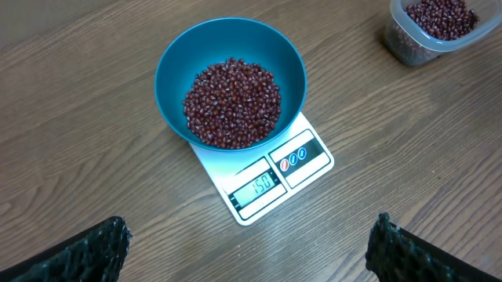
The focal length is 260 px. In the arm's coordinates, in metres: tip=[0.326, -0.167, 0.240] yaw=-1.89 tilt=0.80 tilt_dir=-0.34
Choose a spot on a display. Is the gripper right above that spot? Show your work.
Display: pixel (257, 186)
Going straight down, the gripper lands at: (248, 233)
Error right in the image ≈ 0.012 m
Error up in the image ≈ 0.057 m
Image right, in the arm's axes = (cos(yaw), sin(yaw)) = (cos(-1.89), sin(-1.89)) = (-0.314, -0.949)
Image up, in the arm's axes = (-sin(yaw), cos(yaw)) = (0.949, -0.314)
Move = error right · image right + error up · image up = 0.012 · (-0.314, -0.949) + 0.057 · (0.949, -0.314) = (0.050, -0.029) m
Target = tip + move = (0.326, -0.167) + (0.050, -0.029) = (0.376, -0.196) m
Length of the move = √(0.050² + (-0.029)²) = 0.058 m
Lined up (within 0.02 m)? 0.058 ≥ 0.02, so no
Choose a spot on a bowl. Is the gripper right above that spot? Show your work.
Bowl: pixel (174, 70)
Going straight down, the gripper lands at: (248, 233)
Error right in the image ≈ -0.092 m
Error up in the image ≈ 0.186 m
Image right, in the arm's axes = (cos(yaw), sin(yaw)) = (cos(-1.89), sin(-1.89)) = (-0.314, -0.949)
Image up, in the arm's axes = (-sin(yaw), cos(yaw)) = (0.949, -0.314)
Move = error right · image right + error up · image up = -0.092 · (-0.314, -0.949) + 0.186 · (0.949, -0.314) = (0.205, 0.029) m
Target = tip + move = (0.326, -0.167) + (0.205, 0.029) = (0.531, -0.138) m
Length of the move = √(0.205² + 0.029²) = 0.207 m
Lined up (within 0.02 m)? 0.207 ≥ 0.02, so no
